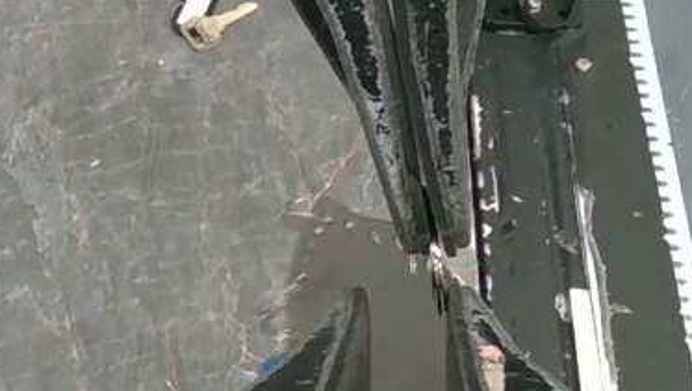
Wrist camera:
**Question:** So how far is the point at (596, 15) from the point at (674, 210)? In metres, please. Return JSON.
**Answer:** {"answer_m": 0.152}

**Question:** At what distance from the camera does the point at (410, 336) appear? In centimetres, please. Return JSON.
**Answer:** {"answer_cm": 44.1}

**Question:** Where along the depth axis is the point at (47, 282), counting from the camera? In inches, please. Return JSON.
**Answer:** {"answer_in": 17.9}

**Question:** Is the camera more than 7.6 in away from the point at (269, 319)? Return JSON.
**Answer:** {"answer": true}

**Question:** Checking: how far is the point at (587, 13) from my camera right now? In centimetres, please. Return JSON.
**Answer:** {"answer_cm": 54.4}

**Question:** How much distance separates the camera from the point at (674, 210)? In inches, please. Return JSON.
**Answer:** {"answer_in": 18.8}

